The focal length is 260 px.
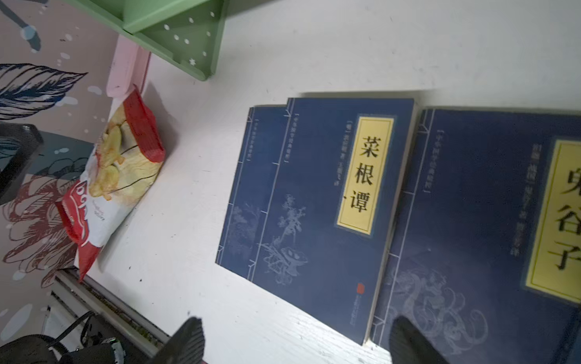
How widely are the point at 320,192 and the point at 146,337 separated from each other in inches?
13.37

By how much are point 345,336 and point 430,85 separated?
0.210 metres

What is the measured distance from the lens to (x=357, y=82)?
26.7 centimetres

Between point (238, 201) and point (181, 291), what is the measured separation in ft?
0.496

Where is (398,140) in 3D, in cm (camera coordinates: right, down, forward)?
(8.8, -3.1, 21.2)

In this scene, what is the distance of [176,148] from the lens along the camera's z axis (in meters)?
0.423

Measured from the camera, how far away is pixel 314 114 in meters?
0.262

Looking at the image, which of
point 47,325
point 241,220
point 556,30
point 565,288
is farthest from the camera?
point 47,325

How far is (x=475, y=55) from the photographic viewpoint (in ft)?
0.691

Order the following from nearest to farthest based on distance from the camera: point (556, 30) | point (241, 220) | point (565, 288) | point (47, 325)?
point (565, 288), point (556, 30), point (241, 220), point (47, 325)

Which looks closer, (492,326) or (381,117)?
(492,326)

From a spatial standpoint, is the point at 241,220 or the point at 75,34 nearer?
the point at 241,220

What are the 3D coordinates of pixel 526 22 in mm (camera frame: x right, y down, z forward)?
(179, -113, 195)

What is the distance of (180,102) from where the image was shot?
437mm

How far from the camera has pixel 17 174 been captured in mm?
204

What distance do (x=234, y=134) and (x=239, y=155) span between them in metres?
0.039

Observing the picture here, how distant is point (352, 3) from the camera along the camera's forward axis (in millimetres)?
284

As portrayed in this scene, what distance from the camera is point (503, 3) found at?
0.673ft

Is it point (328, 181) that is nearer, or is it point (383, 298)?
point (383, 298)

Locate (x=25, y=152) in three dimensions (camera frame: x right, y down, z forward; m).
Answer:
(-0.193, -0.020, 0.198)

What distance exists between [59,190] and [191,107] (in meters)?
0.399

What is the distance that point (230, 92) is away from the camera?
372 mm

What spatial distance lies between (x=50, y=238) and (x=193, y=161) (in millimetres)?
435
